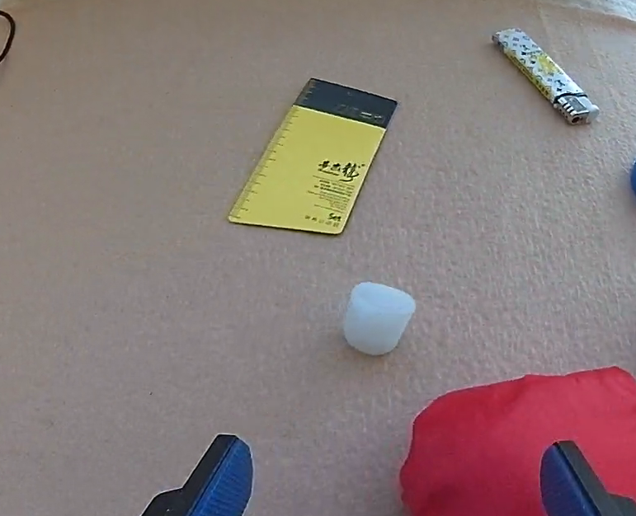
**Give the 3D distance separating the spot at pixel (179, 110) and the spot at pixel (581, 456). Report lengths in mm. Just the number.**
246

**Which is farther away in this picture, the spot at pixel (82, 181) or the spot at pixel (581, 456)?**
spot at pixel (82, 181)

**How far from the camera would you say the spot at pixel (175, 83) is, in mm? Just the number.**
273

**How much distance separates the camera from the spot at pixel (166, 335), in mm? Just the number.**
193

**I'd like the distance from the camera to the spot at pixel (179, 110). Report lengths in mm. Just the number.**
260

**Please give distance of the spot at pixel (82, 181) from the spot at pixel (175, 83). Report lengths in mm. Just the number.**
79

